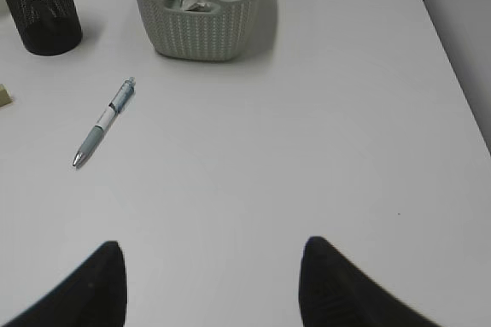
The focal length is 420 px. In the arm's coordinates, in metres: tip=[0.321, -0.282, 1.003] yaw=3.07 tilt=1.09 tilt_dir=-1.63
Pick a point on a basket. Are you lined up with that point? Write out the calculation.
Basket: at (205, 30)
Going straight down, the gripper lands: below the image
Error right in the image ≈ -0.007 m
Error up in the image ≈ 0.392 m
Image right, in the arm's axes = (cos(yaw), sin(yaw)) = (cos(3.07), sin(3.07)) = (-0.997, 0.072)
Image up, in the arm's axes = (-sin(yaw), cos(yaw)) = (-0.072, -0.997)
Move = error right · image right + error up · image up = -0.007 · (-0.997, 0.072) + 0.392 · (-0.072, -0.997) = (-0.021, -0.391) m
Target = tip + move = (0.321, -0.282) + (-0.021, -0.391) = (0.300, -0.673) m
Length of the move = √((-0.021)² + (-0.391)²) = 0.392 m
Lined up (within 0.02 m)? 0.392 ≥ 0.02, so no
